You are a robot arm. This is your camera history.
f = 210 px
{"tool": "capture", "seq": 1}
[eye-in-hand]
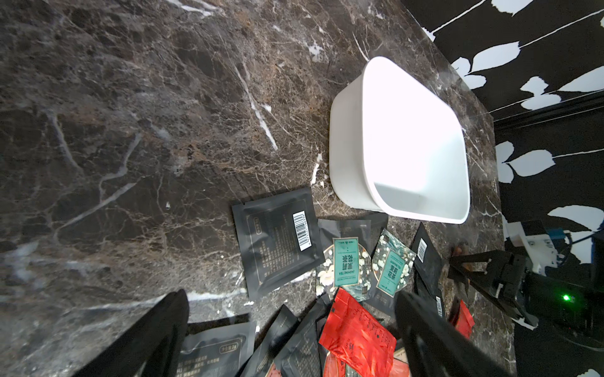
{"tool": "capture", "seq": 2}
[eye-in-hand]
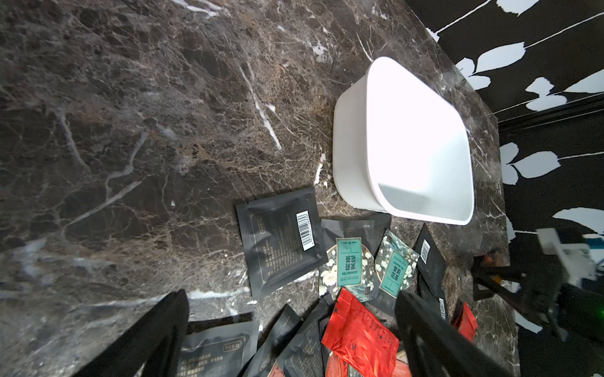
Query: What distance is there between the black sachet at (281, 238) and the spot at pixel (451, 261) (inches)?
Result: 14.4 inches.
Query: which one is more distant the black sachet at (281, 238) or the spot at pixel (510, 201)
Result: The spot at pixel (510, 201).
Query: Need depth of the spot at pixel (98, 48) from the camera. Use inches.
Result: 5.7 inches.
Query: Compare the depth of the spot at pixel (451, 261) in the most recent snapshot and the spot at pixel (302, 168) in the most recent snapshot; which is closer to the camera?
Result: The spot at pixel (302, 168) in the most recent snapshot.
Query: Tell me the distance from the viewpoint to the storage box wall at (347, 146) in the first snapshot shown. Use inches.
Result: 8.5 inches.
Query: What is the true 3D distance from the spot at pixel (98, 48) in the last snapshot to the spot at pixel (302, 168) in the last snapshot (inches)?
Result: 7.1 inches.
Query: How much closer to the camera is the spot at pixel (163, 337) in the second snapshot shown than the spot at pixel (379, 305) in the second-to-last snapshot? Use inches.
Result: 8.1 inches.
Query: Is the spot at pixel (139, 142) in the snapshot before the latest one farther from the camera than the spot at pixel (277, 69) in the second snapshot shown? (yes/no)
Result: No.
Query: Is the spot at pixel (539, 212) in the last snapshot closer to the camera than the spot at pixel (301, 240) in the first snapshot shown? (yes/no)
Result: No.
